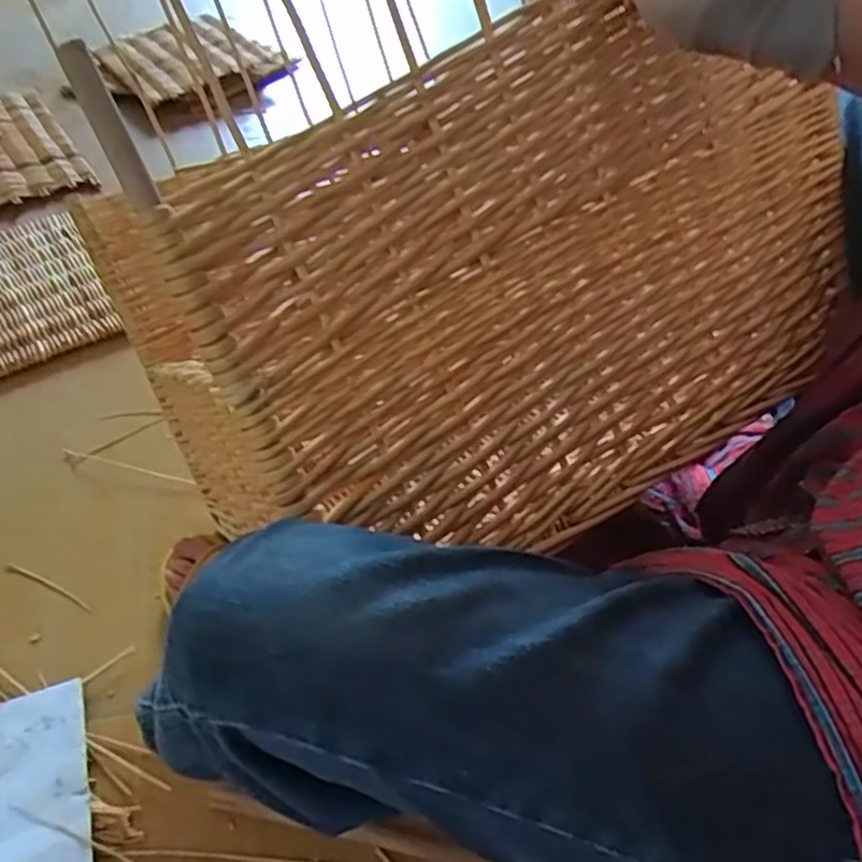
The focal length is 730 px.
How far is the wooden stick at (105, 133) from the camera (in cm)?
35.3
